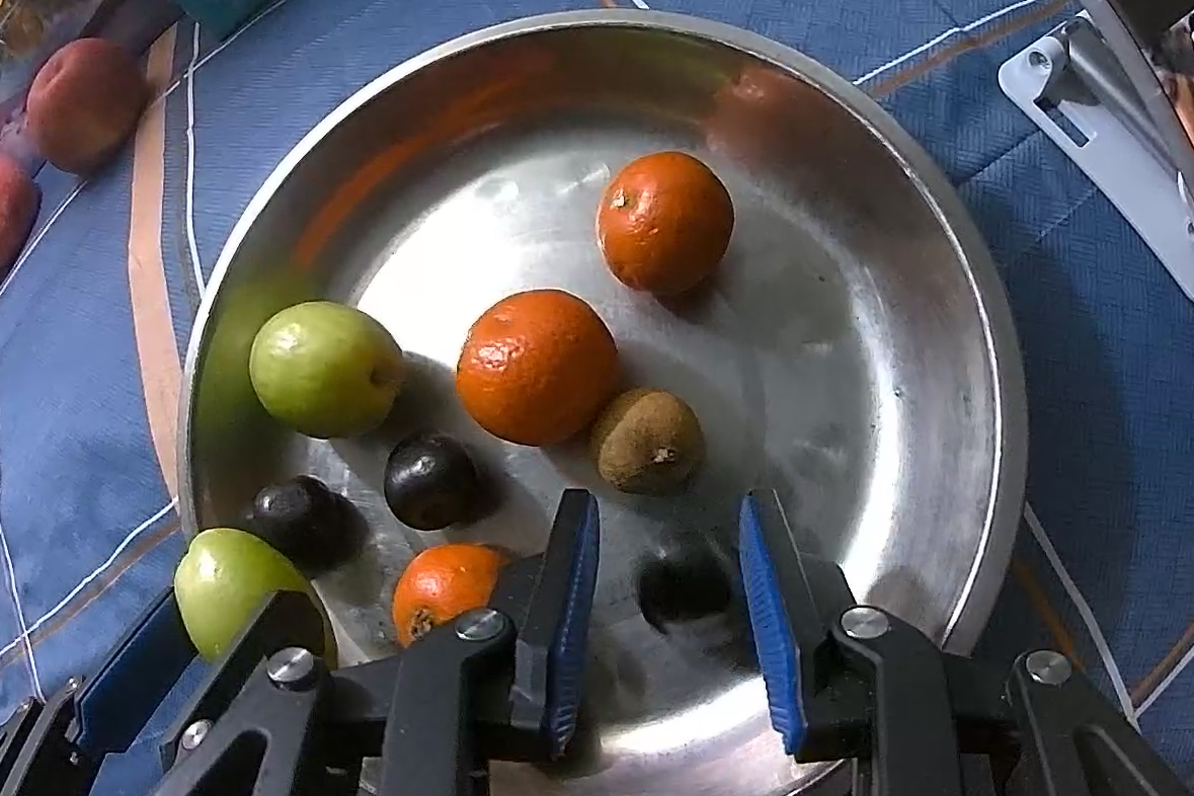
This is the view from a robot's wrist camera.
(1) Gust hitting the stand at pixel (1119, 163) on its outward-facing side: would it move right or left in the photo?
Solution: Left
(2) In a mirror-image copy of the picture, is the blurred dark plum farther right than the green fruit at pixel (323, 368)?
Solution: No
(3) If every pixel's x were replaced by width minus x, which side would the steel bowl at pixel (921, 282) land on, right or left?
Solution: Left
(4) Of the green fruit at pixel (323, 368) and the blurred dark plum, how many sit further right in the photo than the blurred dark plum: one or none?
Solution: None
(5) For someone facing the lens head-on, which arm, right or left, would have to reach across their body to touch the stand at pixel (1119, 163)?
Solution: Right
